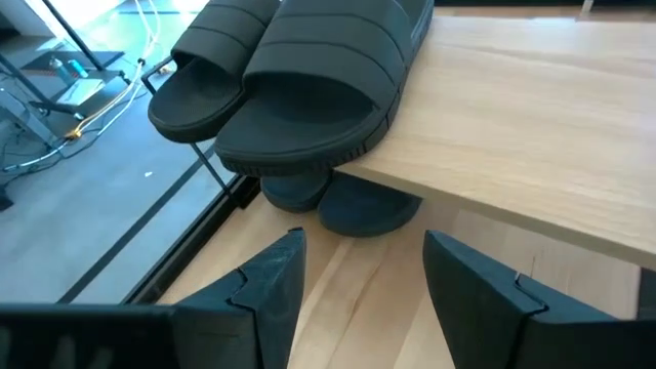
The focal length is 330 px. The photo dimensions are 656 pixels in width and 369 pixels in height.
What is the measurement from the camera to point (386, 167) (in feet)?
0.638

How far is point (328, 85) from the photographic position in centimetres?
20.5

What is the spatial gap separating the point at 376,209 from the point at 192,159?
1923 millimetres

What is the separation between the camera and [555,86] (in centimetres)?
21.0

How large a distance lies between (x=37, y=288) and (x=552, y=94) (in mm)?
2165

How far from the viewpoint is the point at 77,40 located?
285.8 centimetres

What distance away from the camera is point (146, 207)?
1.827m

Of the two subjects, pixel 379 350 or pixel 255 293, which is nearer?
pixel 255 293

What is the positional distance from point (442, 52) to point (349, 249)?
196mm

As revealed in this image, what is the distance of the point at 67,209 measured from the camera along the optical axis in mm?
1970

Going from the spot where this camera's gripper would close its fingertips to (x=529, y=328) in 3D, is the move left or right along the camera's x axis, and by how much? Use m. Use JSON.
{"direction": "right", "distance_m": 0.022}

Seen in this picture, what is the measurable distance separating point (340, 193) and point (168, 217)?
164.2 centimetres

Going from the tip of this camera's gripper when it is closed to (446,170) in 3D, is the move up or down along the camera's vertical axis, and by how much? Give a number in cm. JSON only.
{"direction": "up", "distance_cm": 2.8}

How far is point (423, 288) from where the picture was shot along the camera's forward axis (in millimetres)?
289

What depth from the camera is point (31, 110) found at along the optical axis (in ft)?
8.454

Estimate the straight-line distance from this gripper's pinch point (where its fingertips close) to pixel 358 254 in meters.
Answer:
0.222

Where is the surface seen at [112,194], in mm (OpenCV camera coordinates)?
(-1313, 40, 1977)

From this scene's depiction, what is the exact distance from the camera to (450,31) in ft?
0.923

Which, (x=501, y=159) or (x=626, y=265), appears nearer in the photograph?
(x=501, y=159)

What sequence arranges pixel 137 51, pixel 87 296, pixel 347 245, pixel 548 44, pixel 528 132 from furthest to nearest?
pixel 137 51, pixel 87 296, pixel 347 245, pixel 548 44, pixel 528 132

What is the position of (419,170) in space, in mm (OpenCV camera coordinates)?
(50, -10, 188)

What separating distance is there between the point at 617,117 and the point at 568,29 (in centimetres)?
10.4

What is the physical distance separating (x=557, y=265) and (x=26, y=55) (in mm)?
4674

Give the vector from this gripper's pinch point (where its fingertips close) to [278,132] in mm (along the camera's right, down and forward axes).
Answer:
(-41, -52, 88)

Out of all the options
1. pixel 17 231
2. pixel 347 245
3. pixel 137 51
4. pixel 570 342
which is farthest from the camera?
pixel 137 51

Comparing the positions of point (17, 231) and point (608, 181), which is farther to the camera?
point (17, 231)

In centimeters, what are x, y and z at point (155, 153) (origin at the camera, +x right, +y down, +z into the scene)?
(-115.3, -22.6, 216.8)
